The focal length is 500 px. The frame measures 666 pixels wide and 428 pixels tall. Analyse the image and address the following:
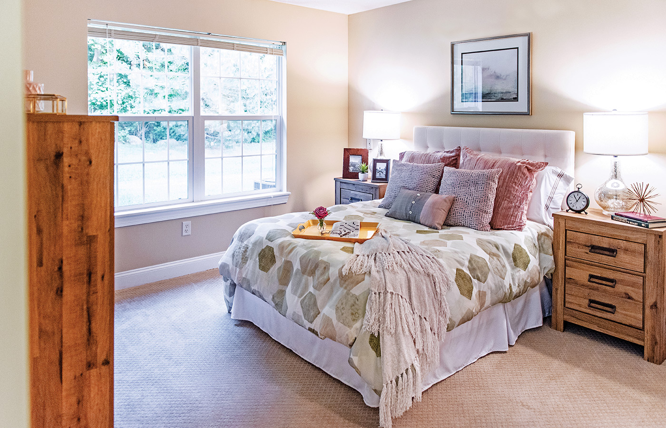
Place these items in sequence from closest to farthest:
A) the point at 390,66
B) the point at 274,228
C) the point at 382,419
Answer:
the point at 382,419
the point at 274,228
the point at 390,66

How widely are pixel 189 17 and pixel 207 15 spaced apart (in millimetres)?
169

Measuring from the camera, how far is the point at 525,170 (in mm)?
3328

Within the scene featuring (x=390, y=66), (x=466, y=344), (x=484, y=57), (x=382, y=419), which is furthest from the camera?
(x=390, y=66)

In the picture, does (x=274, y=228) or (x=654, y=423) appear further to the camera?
(x=274, y=228)

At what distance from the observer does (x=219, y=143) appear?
14.8 feet

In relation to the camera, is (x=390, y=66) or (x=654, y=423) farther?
(x=390, y=66)

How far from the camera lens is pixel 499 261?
9.41ft

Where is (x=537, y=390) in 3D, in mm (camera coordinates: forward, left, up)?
(2510, -1017, -878)

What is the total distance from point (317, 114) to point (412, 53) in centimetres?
112

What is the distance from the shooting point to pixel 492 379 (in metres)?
2.62

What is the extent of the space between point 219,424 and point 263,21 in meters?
3.57

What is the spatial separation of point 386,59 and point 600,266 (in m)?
2.85

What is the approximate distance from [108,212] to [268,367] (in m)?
1.61

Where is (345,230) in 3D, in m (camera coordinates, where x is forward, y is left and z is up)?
(3.09, -0.07, -0.10)

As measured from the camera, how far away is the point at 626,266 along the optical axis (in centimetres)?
284

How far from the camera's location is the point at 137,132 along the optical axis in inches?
159

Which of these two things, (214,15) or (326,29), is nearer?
(214,15)

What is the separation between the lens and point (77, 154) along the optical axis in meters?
1.36

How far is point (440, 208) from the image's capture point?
328 cm

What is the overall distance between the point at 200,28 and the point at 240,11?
439 millimetres

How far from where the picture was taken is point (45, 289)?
133cm

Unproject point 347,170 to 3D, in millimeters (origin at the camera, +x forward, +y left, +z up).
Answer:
(4941, -142, 422)
